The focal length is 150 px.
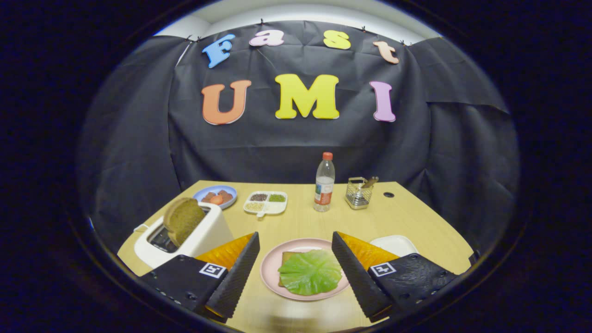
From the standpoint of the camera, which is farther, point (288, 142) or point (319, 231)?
point (288, 142)

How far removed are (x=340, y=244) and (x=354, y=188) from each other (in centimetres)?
44.6

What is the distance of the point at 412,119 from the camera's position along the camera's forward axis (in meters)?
0.718

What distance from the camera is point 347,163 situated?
2.848ft

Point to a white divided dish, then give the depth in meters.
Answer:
[266,202], 0.550 meters

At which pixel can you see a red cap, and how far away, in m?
(327, 156), 0.467 m

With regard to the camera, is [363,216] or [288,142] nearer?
[363,216]

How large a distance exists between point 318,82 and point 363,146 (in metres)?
0.517

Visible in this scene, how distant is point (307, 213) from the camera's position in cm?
51.4

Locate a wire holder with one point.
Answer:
(358, 193)

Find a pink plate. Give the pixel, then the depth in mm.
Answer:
[269, 266], 263 mm

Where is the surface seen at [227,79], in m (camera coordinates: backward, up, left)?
(-0.660, 0.637, 0.448)

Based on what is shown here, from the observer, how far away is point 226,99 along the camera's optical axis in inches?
27.81

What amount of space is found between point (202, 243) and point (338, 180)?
835 millimetres

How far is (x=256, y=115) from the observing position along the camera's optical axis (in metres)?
0.761

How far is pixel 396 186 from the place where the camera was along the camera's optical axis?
0.697m

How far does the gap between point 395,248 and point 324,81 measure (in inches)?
37.03

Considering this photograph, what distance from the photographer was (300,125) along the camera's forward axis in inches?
31.34

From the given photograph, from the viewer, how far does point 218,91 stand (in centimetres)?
67.4

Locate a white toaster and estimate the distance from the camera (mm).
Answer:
(194, 238), 160 mm

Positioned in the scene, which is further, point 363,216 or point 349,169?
point 349,169

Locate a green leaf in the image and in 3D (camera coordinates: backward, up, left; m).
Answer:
(310, 272), at (-0.234, -0.242, -0.020)

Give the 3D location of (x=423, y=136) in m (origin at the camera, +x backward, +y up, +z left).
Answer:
(-0.728, 0.268, -0.846)
